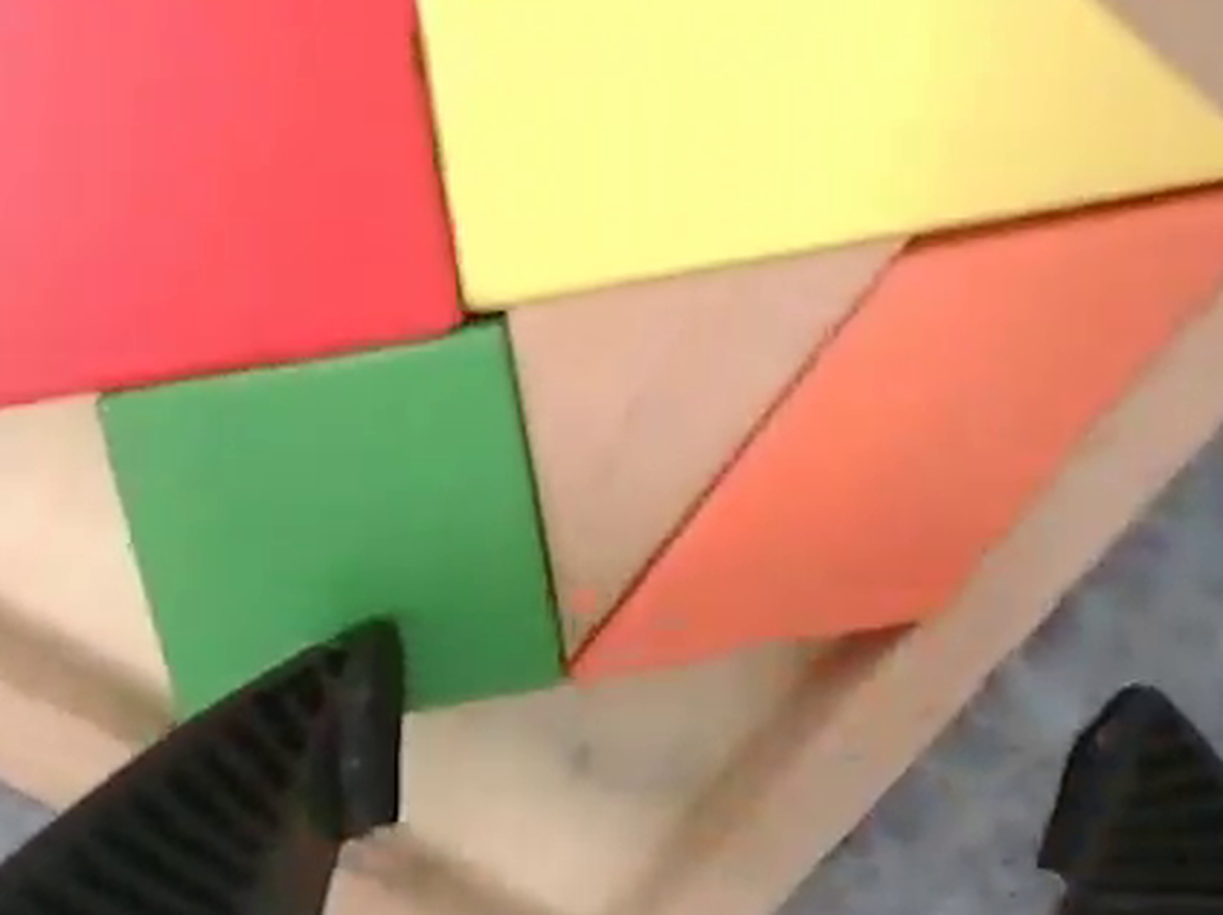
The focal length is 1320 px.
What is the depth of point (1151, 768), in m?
0.104
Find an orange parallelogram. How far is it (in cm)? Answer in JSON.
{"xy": [922, 425], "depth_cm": 12.2}
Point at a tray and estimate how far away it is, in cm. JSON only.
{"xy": [980, 608], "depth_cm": 12.8}
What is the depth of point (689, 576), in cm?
12.6
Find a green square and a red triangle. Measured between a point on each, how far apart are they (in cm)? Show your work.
Green square: at (329, 509), depth: about 12.4 cm
Red triangle: at (137, 161), depth: about 11.2 cm
Offset across the image: about 3.4 cm
Depth offset = 12.4 - 11.2 = 1.2 cm
Distance = sqrt(offset across the image^2 + depth offset^2) = sqrt(3.4^2 + 1.2^2) = 3.6 cm
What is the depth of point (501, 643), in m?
0.129
